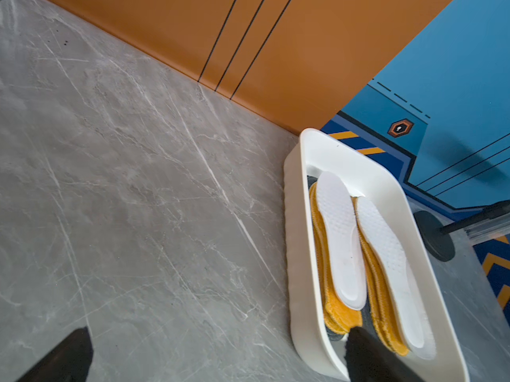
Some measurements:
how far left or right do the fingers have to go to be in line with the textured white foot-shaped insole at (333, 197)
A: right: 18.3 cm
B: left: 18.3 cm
A
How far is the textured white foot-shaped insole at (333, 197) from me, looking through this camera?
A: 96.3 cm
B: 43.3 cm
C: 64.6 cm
B
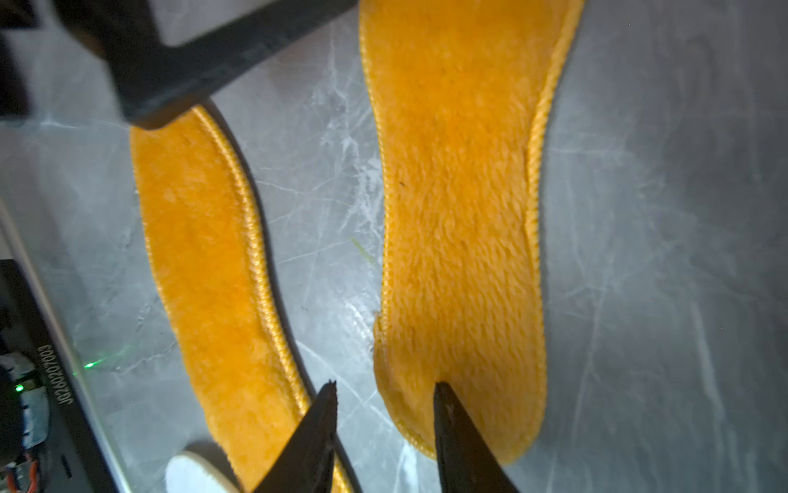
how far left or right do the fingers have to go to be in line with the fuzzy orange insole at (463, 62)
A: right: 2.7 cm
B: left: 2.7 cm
A
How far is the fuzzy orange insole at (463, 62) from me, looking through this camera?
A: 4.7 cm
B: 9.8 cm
B
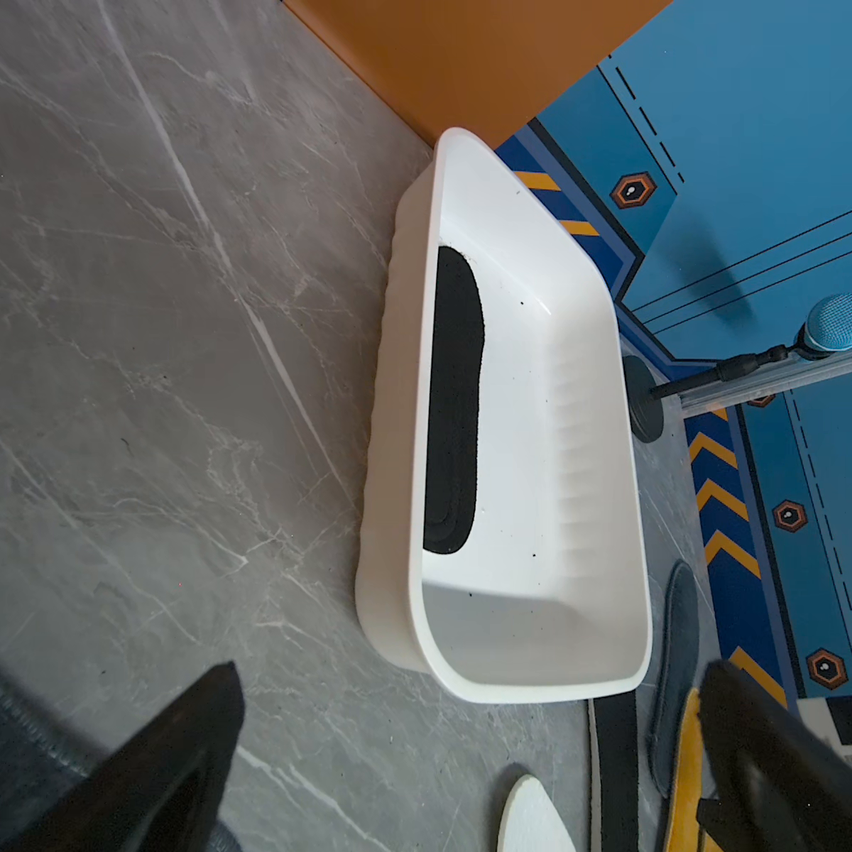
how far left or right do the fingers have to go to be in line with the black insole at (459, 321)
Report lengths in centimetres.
Left: 1.3 cm
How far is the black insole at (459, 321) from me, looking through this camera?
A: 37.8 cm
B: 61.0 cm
A
